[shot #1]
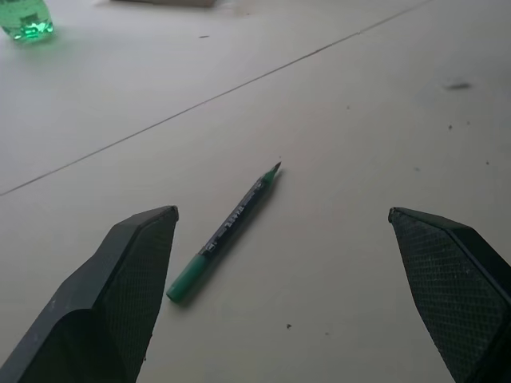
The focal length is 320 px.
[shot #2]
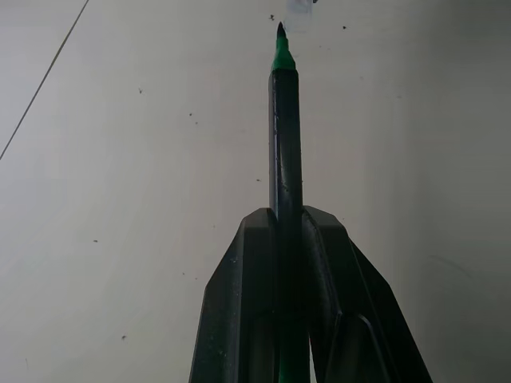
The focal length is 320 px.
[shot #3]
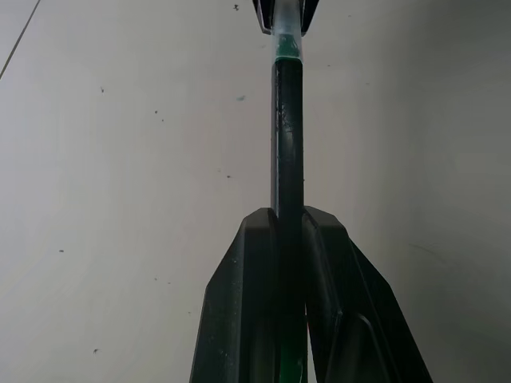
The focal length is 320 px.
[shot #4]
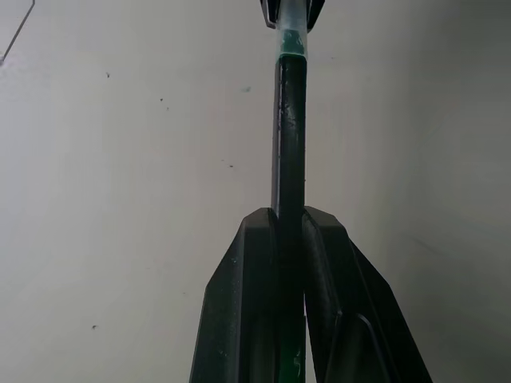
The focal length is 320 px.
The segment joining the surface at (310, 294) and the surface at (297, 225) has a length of two centimetres.
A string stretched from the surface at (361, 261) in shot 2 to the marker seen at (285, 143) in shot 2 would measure four centimetres.
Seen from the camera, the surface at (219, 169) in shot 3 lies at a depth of fourteen centimetres.
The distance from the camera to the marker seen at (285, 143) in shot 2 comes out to nine centimetres.
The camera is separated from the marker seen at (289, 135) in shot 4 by nine centimetres.
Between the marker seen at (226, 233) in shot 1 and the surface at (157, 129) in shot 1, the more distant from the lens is the surface at (157, 129) in shot 1.
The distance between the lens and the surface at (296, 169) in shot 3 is nine centimetres.
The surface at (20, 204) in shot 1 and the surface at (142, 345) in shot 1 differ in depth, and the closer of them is the surface at (142, 345) in shot 1.
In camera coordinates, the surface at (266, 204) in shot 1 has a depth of twenty-two centimetres.
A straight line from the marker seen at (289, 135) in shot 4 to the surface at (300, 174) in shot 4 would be one centimetre long.
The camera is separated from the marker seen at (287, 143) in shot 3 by nine centimetres.
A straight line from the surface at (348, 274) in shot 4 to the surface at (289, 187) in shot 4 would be three centimetres long.
